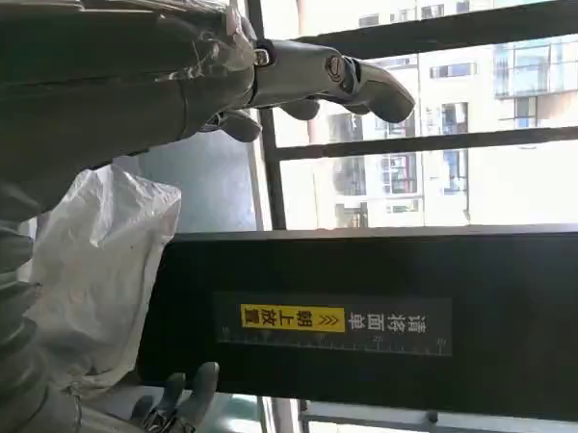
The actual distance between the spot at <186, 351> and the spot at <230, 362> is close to 5 cm.
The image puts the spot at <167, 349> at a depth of 38 cm.
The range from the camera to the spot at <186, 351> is 37 cm.
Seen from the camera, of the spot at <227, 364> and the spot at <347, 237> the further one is the spot at <227, 364>.
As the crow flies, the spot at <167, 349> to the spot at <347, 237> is 20 cm.
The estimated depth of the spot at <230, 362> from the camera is 36 cm.
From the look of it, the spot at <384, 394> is 30 cm from the camera.
